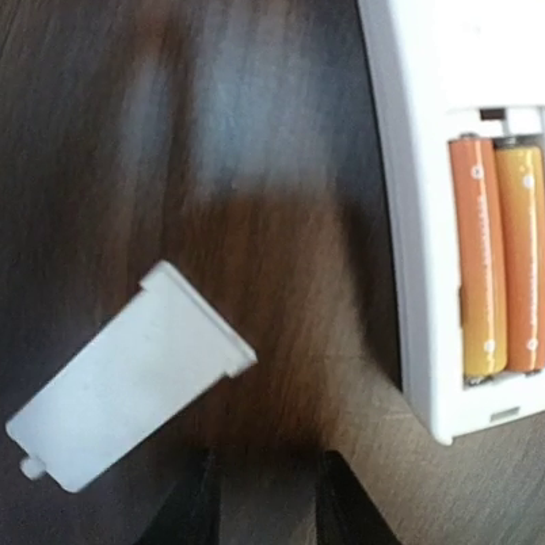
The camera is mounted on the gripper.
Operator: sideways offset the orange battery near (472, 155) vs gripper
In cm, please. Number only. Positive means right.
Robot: 3.4
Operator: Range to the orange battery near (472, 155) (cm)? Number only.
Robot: 7.1
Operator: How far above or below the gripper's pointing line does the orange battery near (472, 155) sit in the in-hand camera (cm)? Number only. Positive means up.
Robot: 6.9
